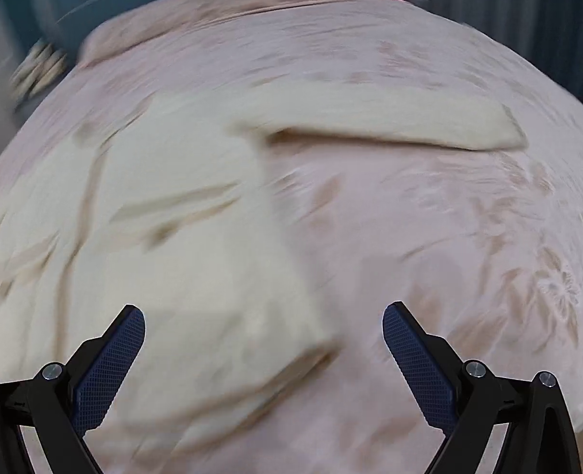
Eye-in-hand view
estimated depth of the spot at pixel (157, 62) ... 73.8 cm
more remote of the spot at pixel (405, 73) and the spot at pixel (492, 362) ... the spot at pixel (405, 73)
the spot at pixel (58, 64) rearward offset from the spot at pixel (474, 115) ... 73.2 cm
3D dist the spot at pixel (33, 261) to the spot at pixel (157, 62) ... 73.9 cm
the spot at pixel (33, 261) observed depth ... 27.9 cm
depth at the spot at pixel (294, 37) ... 69.7 cm
